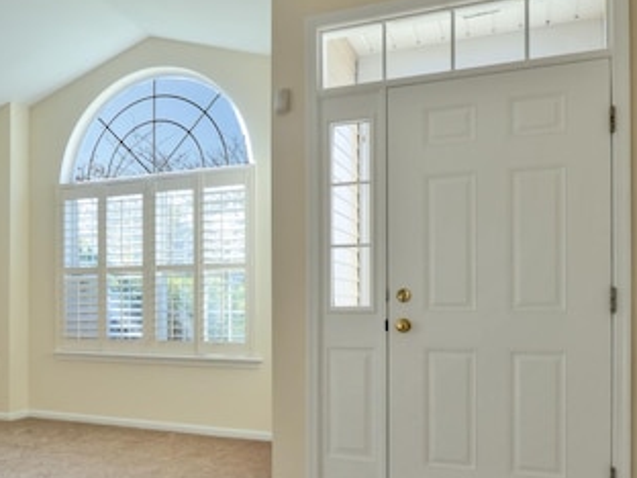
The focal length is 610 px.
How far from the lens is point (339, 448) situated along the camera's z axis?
2.98 m

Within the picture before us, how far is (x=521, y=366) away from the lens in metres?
2.78

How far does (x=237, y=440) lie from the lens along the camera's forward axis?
4698 millimetres

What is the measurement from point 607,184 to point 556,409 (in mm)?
976

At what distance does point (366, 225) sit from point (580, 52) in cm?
115

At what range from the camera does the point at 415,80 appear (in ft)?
10.0

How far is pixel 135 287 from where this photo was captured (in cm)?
527

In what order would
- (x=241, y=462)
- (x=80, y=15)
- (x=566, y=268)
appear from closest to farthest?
(x=566, y=268) → (x=241, y=462) → (x=80, y=15)

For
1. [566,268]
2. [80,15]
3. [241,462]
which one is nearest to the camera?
[566,268]

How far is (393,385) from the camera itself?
293cm

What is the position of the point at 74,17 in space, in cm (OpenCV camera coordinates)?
(-189, -168, 473)

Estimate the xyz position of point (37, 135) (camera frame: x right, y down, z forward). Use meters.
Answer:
(-2.68, -0.97, 5.70)

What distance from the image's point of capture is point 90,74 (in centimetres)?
560

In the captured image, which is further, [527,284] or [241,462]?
[241,462]

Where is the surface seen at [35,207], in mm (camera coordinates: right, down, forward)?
(-2703, -298, 5626)

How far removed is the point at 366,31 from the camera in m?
3.23

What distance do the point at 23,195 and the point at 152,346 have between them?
1958 millimetres

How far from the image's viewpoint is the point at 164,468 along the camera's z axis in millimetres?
3774

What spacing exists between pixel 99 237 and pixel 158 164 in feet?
2.83

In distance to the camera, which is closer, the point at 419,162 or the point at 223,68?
the point at 419,162

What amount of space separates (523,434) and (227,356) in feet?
8.88

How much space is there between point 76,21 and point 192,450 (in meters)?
3.41
